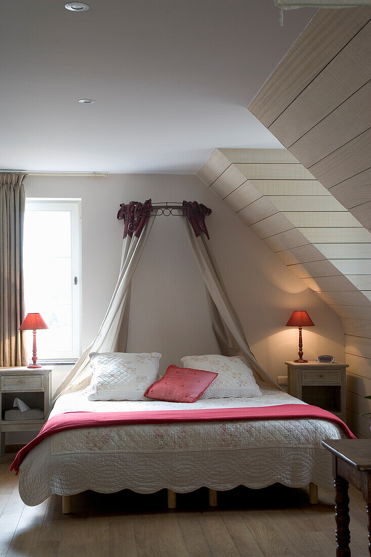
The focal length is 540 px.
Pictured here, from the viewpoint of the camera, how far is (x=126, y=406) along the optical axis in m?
3.79

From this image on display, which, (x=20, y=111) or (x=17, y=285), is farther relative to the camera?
(x=17, y=285)

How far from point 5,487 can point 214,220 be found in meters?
2.84

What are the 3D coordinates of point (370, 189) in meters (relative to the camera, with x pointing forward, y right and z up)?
(2.86, 0.99, 0.47)

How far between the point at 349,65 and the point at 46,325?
3243 millimetres

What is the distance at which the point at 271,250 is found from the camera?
5.10 meters

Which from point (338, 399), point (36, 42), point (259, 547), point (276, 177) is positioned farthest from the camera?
point (338, 399)

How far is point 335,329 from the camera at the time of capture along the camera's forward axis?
510 cm

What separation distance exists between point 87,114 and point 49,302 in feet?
7.17

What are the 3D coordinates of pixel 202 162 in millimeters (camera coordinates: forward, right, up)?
(4574, 143, 987)

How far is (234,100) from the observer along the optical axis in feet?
10.2

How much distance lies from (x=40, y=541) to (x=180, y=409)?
1.17m

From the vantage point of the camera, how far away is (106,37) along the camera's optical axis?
2.31 m

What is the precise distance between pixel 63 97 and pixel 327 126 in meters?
1.48

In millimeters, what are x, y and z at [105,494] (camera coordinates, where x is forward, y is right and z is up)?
(3656, -549, -1476)

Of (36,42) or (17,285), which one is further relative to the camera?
(17,285)

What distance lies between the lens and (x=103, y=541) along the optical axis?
9.69ft

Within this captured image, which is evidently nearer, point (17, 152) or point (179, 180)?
point (17, 152)

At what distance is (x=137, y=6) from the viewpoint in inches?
81.7

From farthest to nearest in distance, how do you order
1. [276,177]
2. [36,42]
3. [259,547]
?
[276,177] > [259,547] > [36,42]

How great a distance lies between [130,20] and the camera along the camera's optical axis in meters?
2.17

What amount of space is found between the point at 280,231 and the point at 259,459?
1.88 meters

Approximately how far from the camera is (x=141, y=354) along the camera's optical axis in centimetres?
441
